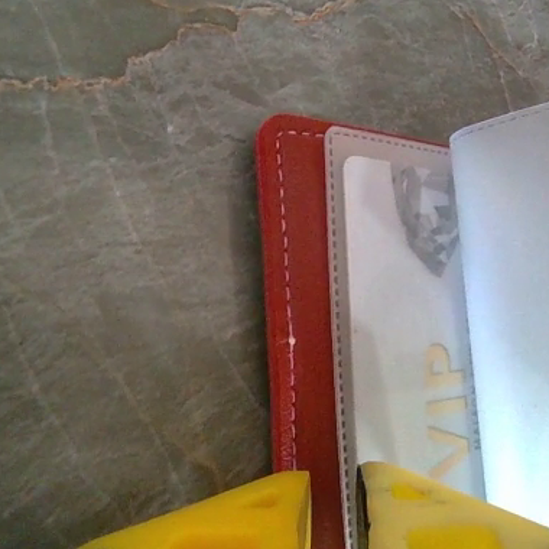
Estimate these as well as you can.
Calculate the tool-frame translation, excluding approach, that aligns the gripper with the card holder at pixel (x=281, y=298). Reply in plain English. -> The in-plane displacement from the gripper axis to the card holder at pixel (x=281, y=298) amounts to 9 mm left and 27 mm up.
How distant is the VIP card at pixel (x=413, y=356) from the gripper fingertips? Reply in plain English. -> About 31 mm from the VIP card at pixel (x=413, y=356).
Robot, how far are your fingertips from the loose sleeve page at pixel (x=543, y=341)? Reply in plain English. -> Something like 51 mm.
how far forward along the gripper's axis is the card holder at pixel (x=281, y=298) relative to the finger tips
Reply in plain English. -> 18 mm.
